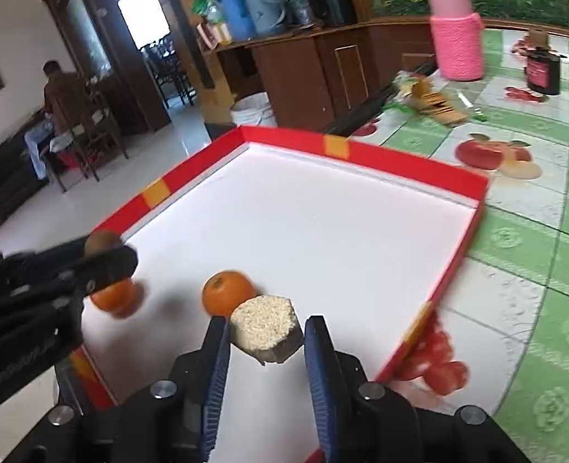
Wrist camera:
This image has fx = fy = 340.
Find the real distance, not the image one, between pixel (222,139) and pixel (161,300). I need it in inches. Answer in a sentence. As the crow flies, pixel (222,139) to pixel (161,300) is 7.8 inches.
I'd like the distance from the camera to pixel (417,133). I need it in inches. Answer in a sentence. Measured from the camera, pixel (417,133) is 13.3 inches away.
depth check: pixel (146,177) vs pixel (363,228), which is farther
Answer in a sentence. Of pixel (146,177) and pixel (363,228), the one with the larger depth is pixel (146,177).
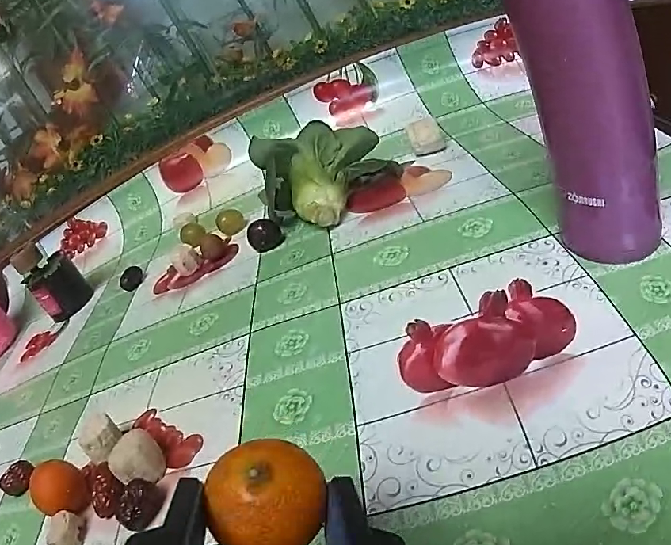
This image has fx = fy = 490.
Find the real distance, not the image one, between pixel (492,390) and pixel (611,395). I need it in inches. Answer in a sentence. As the crow flies, pixel (492,390) to pixel (611,395) is 2.0 inches.
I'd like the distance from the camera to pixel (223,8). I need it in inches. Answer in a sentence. Measured from the camera, pixel (223,8) is 45.0 inches away.
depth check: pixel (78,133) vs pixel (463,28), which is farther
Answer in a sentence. Of pixel (78,133) and pixel (463,28), the one with the larger depth is pixel (78,133).
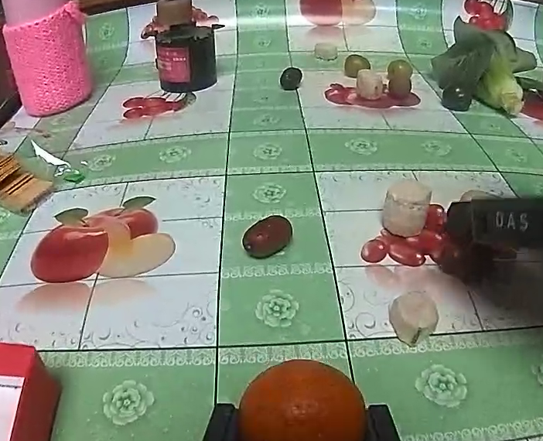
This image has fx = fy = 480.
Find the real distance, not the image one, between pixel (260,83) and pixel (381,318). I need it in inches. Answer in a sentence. As the crow flies, pixel (260,83) to pixel (381,318) is 12.0 inches.
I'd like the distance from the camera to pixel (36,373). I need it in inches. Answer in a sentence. Measured from the camera, pixel (36,373) is 6.5 inches away.
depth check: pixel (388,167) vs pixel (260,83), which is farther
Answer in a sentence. Of pixel (388,167) and pixel (260,83), the one with the larger depth is pixel (260,83).
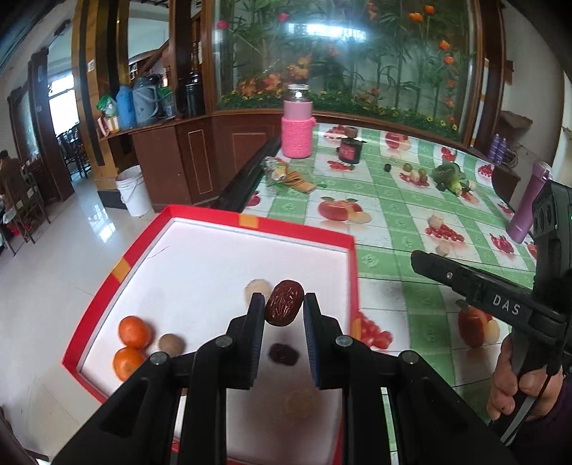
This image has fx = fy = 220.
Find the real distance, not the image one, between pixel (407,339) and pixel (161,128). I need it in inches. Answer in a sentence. As the crow flies, pixel (407,339) to pixel (161,128) is 60.7 inches.
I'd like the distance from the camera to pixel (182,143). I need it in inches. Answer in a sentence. Measured from the camera, pixel (182,143) is 48.0 inches away.
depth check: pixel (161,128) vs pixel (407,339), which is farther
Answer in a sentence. Of pixel (161,128) and pixel (407,339), the one with the larger depth is pixel (161,128).
